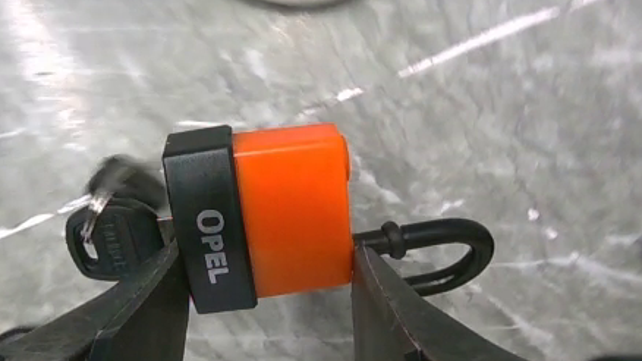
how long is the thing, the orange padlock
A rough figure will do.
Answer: ~4cm
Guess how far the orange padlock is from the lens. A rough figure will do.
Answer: ~13cm
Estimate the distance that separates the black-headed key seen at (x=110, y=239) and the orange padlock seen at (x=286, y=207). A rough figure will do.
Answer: ~5cm
